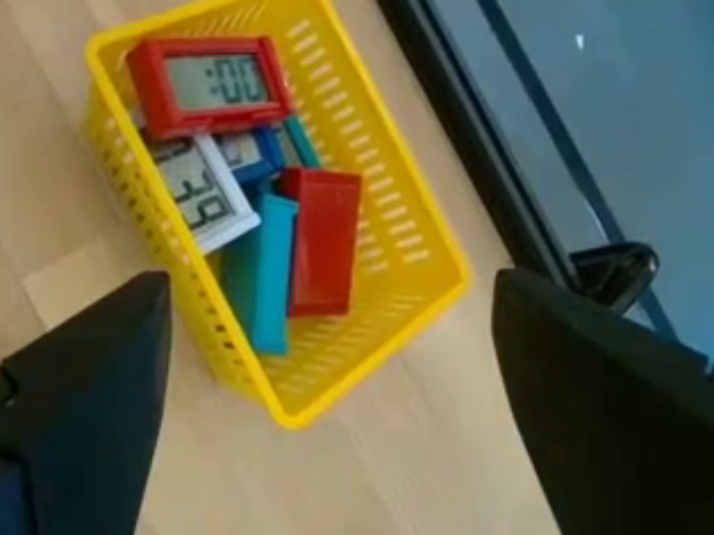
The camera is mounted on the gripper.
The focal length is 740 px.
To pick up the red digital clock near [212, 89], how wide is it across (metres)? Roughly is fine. 0.04 metres
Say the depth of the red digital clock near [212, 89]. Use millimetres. 281 millimetres
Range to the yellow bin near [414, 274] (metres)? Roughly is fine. 0.33 metres
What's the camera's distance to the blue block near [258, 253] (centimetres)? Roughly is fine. 29 centimetres
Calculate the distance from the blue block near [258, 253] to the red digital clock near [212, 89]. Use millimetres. 66 millimetres
